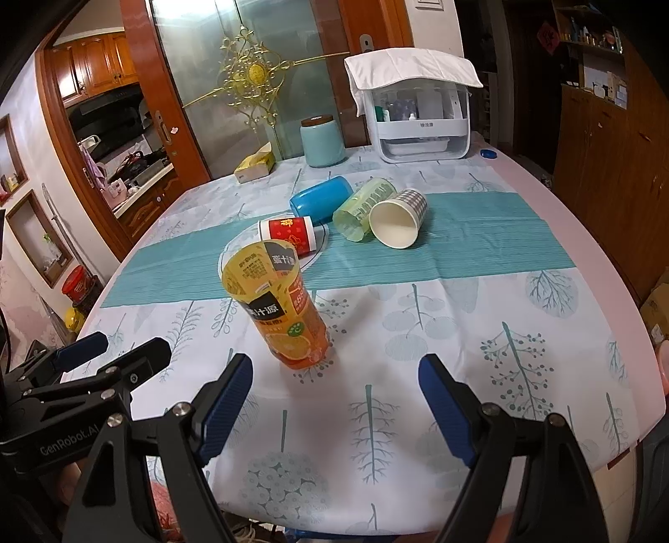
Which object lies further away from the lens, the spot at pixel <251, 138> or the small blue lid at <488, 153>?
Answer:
The spot at pixel <251, 138> is the farther one.
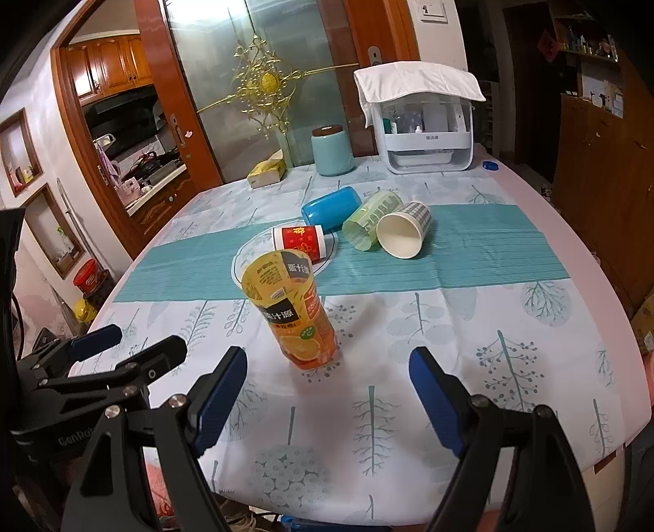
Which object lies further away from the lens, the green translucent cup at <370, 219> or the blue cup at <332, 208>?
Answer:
The blue cup is the farther one.
